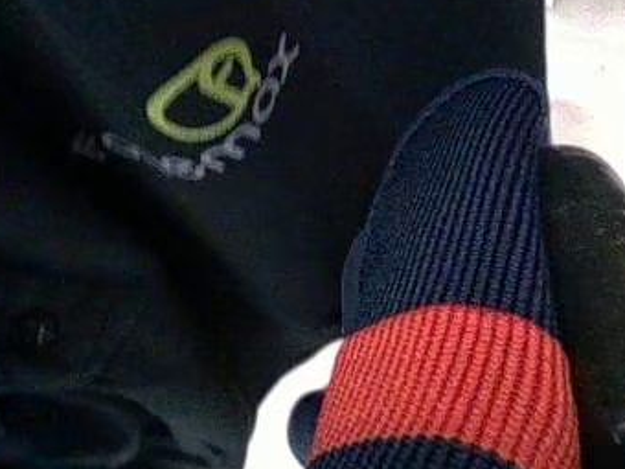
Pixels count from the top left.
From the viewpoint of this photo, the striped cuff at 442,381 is 5.7 cm away.
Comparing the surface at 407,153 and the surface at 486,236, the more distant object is the surface at 407,153.
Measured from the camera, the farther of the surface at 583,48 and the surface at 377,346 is the surface at 583,48.
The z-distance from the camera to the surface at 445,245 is 6.7 cm.
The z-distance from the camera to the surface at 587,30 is 84.2 cm.
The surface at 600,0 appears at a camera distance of 85.1 cm.
